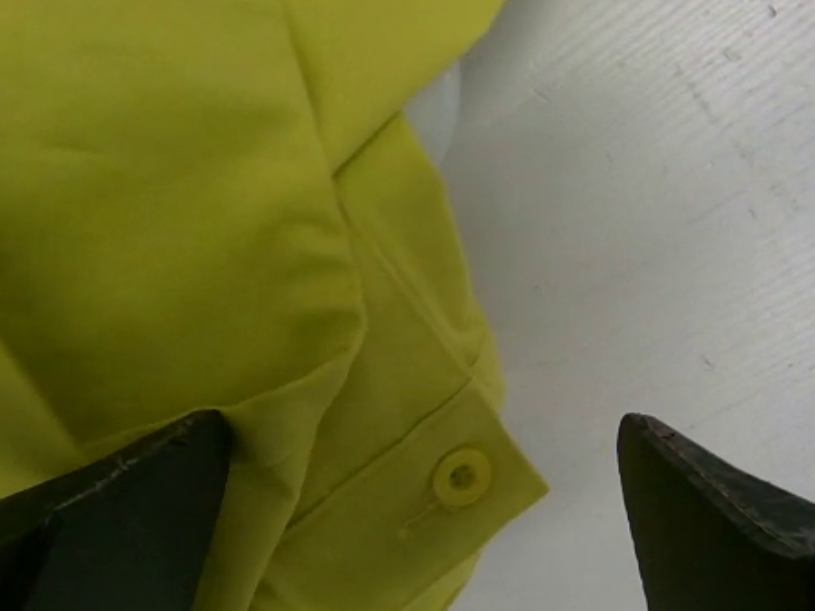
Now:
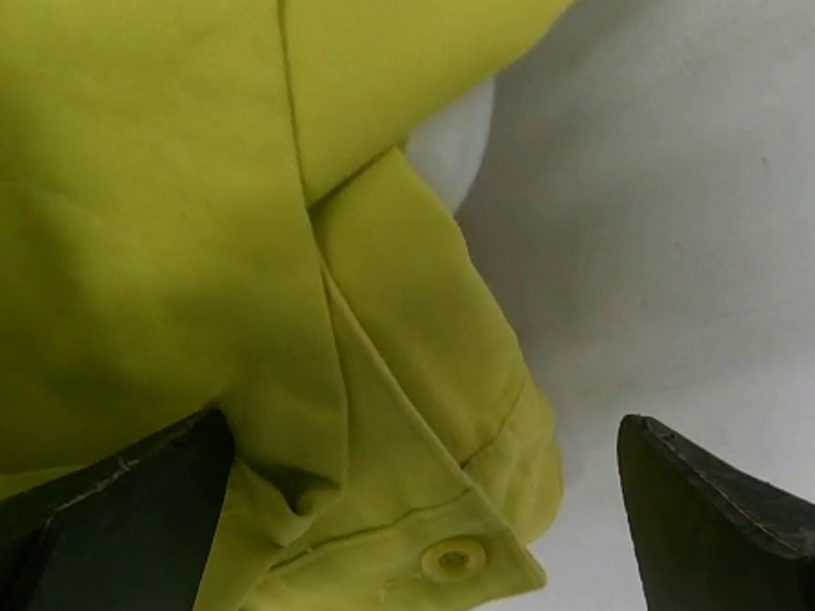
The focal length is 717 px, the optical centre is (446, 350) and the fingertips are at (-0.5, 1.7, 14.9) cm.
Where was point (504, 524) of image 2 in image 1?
[502, 427]
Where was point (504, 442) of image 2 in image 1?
[482, 368]
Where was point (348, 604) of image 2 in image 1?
[370, 558]
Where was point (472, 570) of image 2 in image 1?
[479, 489]
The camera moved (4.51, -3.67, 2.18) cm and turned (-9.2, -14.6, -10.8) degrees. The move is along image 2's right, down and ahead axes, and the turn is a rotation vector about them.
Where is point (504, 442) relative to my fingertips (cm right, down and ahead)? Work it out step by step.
Match in image 1: (482, 368)
Lens distortion: small
With the camera's turn undone = (482, 368) rotated by (9.2, 14.6, 10.8) degrees = (679, 275)
Parallax in x = 679 − 504 = 175 px
Pixels from centre = 679 − 446 = 233 px
Depth = (focal length × move right − pixels from centre × move ahead) / parallax = (717 × 4.51 − 233 × 2.18) / 175 = (3233.67 − 507.94) / 175 = 2725.73 / 175 = 15.6 cm
Right of the camera = (x − centre x) × depth / focal length = (504 − 446) × 15.6 / 717 = 1.3 cm
Down from the camera = (y − centre y) × depth / focal length = (442 − 350) × 15.6 / 717 = 2.0 cm
Offset = (right, down, depth) − fingertips = (1.3, 2.0, 15.6) − (-0.5, 1.7, 14.9) = (1.8, 0.3, 0.7) cm
Between the fingers? yes
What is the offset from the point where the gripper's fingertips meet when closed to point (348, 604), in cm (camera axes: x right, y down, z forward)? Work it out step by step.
Match in image 1: (370, 558)
Lens distortion: small
With the camera's turn undone = (370, 558) rotated by (9.2, 14.6, 10.8) degrees = (527, 438)
Parallax in x = 527 − 348 = 179 px
Pixels from centre = 527 − 446 = 81 px
Depth = (focal length × move right − pixels from centre × move ahead) / parallax = (717 × 4.51 − 81 × 2.18) / 179 = (3233.67 − 176.58) / 179 = 3057.09 / 179 = 17.1 cm
Right of the camera = (x − centre x) × depth / focal length = (348 − 446) × 17.1 / 717 = -2.3 cm
Down from the camera = (y − centre y) × depth / focal length = (604 − 350) × 17.1 / 717 = 6.1 cm
Offset = (right, down, depth) − fingertips = (-2.3, 6.1, 17.1) − (-0.5, 1.7, 14.9) = (-1.8, 4.4, 2.2) cm
Between the fingers? no
